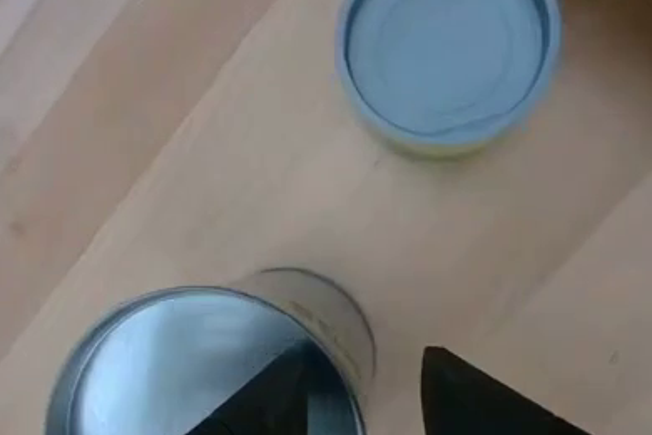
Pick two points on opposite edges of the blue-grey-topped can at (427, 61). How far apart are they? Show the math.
Actual size ≈ 6.4 cm
Opposite edges: (336, 61), (555, 61)
Size in the image = 555 − 336 = 219 px
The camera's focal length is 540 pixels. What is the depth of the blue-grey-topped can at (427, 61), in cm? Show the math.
Depth = focal length × actual size ÷ size in the image = 540 × 6.4 ÷ 219 = 15.8 cm
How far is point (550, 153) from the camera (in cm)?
18.5
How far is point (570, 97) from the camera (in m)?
0.183
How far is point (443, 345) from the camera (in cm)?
19.4
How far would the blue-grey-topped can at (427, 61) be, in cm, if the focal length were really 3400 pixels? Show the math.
Depth = focal length × actual size ÷ size in the image = 3400 × 6.4 ÷ 219 = 99.4 cm
